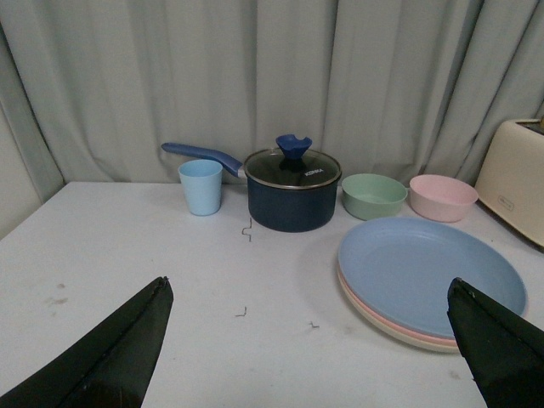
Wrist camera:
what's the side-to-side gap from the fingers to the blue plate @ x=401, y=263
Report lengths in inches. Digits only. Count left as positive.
-7.1
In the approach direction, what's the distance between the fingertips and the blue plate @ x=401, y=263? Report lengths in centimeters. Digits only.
31.1
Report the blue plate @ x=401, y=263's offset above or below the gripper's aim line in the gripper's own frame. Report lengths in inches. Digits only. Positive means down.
9.7
